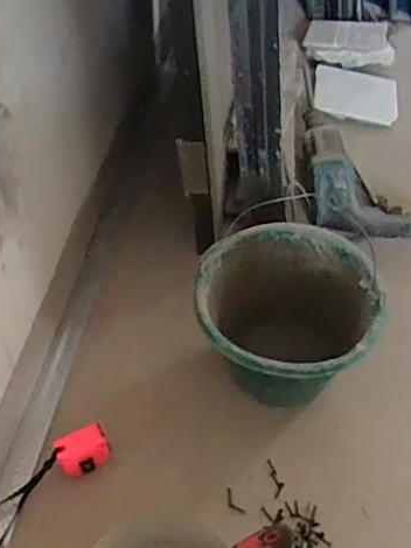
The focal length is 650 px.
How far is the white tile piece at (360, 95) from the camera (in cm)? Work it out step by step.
Edge pixels: (313, 88), (397, 105)
True span ≈ 21.6 cm
Span in the image = √((397 - 313)² + (105 - 88)²) = 86 px
Depth = focal length · true span / span in the image = 650 · 21.6 / 86 = 163.3 cm
